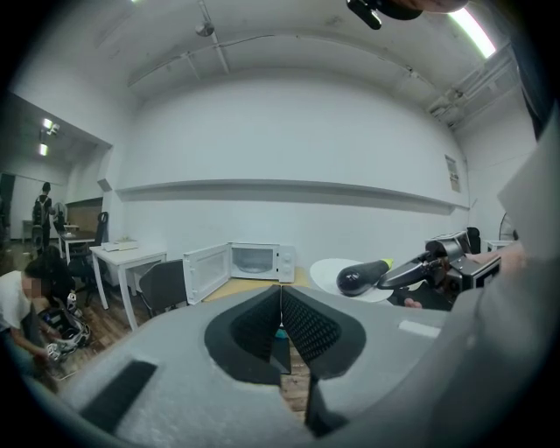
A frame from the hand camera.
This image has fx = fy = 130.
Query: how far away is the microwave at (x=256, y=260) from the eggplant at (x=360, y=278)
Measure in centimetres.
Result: 101.5 cm
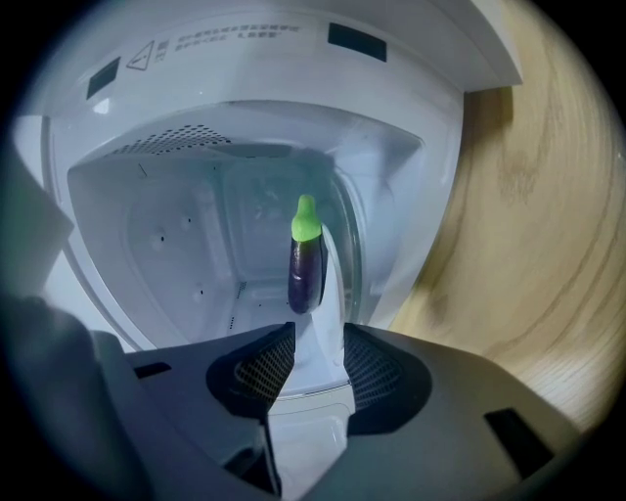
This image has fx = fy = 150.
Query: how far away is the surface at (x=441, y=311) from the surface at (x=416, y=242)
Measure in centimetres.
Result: 6.6 cm
